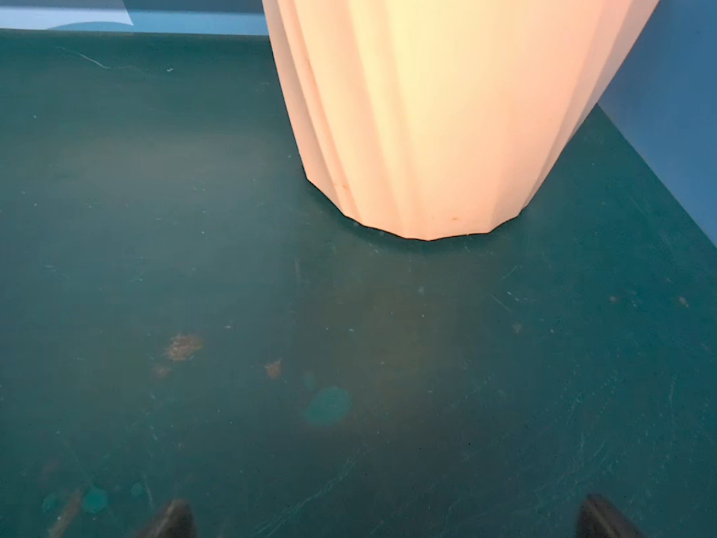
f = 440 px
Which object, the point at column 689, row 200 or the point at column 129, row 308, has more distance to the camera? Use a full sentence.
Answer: Comparing the point at column 129, row 308 and the point at column 689, row 200, the more distant object is the point at column 689, row 200.
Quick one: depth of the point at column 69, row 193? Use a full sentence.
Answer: The depth of the point at column 69, row 193 is 259 mm.
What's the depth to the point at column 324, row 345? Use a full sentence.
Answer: Measured from the camera, the point at column 324, row 345 is 206 mm away.
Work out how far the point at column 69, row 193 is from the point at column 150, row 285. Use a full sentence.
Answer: A string stretched from the point at column 69, row 193 to the point at column 150, row 285 would measure 87 mm.
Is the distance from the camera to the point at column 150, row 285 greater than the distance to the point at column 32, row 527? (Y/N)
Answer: Y
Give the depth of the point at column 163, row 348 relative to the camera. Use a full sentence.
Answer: The point at column 163, row 348 lies at roughly 198 mm from the camera.
